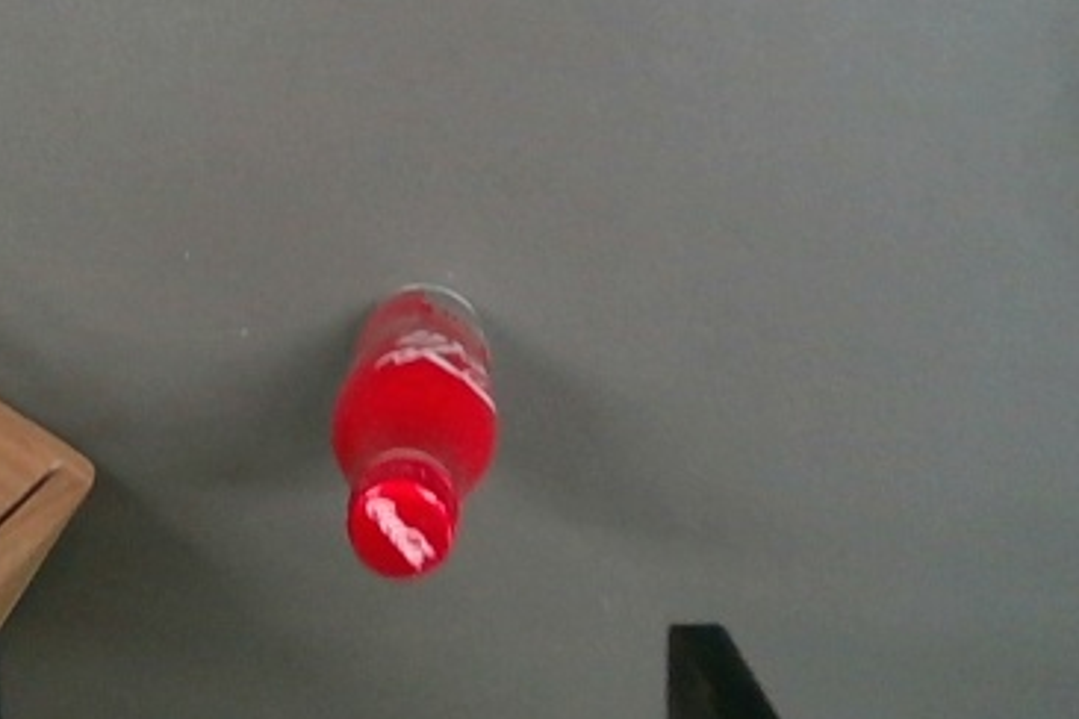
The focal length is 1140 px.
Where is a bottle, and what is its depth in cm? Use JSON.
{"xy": [414, 425], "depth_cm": 33.0}
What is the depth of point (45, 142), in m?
0.46
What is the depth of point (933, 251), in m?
0.45
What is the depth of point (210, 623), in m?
0.49
